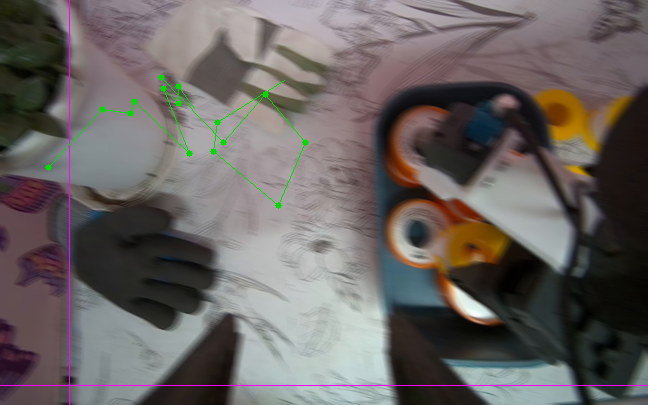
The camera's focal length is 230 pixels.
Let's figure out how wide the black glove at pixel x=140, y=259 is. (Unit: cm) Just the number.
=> 11.7
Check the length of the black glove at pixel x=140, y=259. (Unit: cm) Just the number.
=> 17.6
